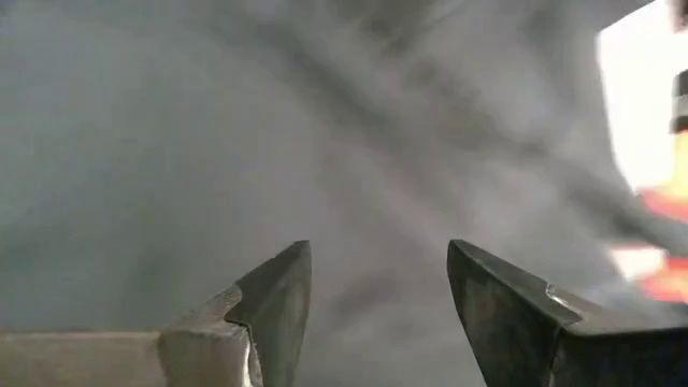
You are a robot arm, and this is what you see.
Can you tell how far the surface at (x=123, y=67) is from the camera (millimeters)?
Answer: 134 mm
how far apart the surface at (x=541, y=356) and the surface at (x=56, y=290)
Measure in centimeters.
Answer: 14.3 cm
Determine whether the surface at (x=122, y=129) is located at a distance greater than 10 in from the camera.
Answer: No
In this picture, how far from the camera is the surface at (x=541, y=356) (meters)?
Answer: 0.062 m
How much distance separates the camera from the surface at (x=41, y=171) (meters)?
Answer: 0.118 m
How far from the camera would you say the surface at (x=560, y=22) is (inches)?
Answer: 11.8 in
